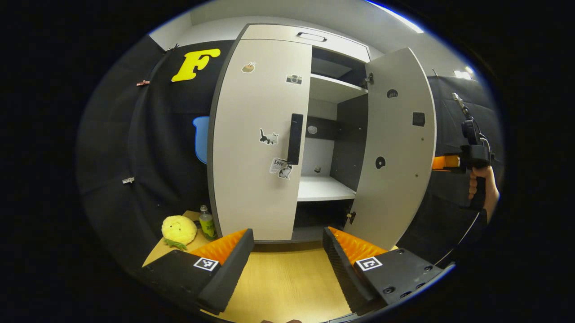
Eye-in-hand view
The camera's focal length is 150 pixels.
<question>Need depth of the white shelves at x=326, y=188 from the camera.</question>
<answer>Depth: 0.550 metres.</answer>
<question>distance the black handle at x=294, y=138 and the point at x=307, y=113</question>
<answer>I'd say 0.100 metres.</answer>
<question>What depth does the camera see the green bottle at x=206, y=223 at?</question>
<answer>The camera is 0.502 metres from the green bottle at x=206, y=223.</answer>
<question>What's the depth to the yellow plush toy at x=178, y=230?</question>
<answer>0.439 metres or so.</answer>
<question>What's the spatial distance between the green bottle at x=206, y=223 and the white shelves at x=326, y=188?</question>
<answer>Around 0.536 metres.</answer>
<question>How far apart, point to point, are the yellow plush toy at x=178, y=230 and the point at x=378, y=172?</question>
<answer>About 0.832 metres apart.</answer>
<question>Tell me the distance from the viewpoint to the black handle at x=294, y=138.</question>
<answer>It's roughly 0.356 metres from the lens.</answer>
<question>Tell me the distance from the viewpoint to the point at x=378, y=172.</question>
<answer>Somewhere near 0.385 metres.</answer>
